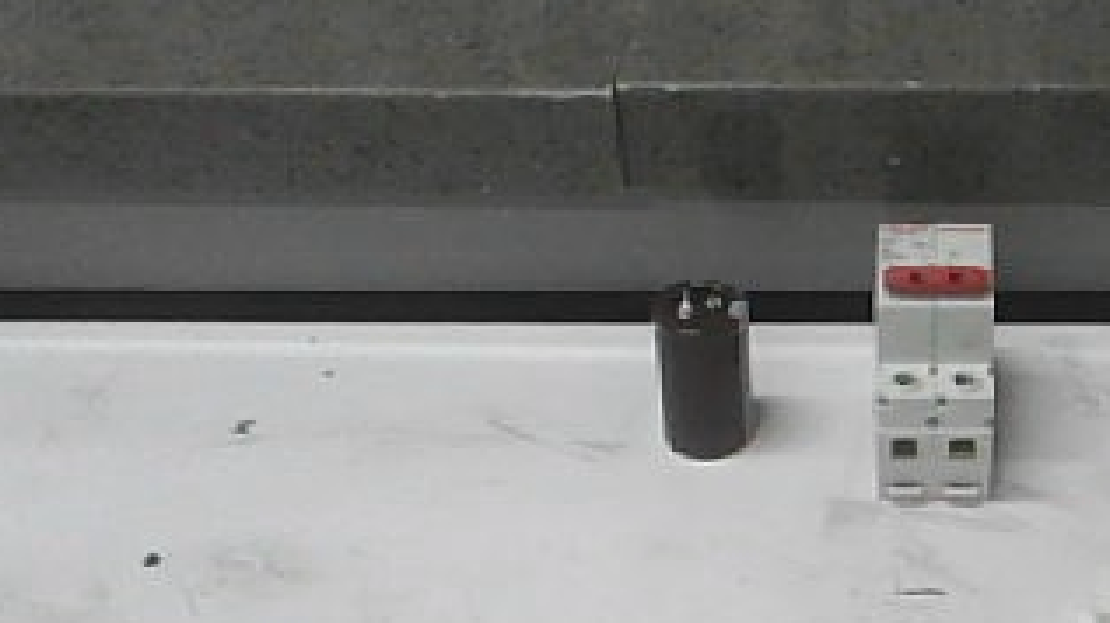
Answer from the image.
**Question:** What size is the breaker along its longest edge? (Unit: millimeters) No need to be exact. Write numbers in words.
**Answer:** Eighty-three millimetres.

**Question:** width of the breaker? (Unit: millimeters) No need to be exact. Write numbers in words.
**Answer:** Thirty-six millimetres.

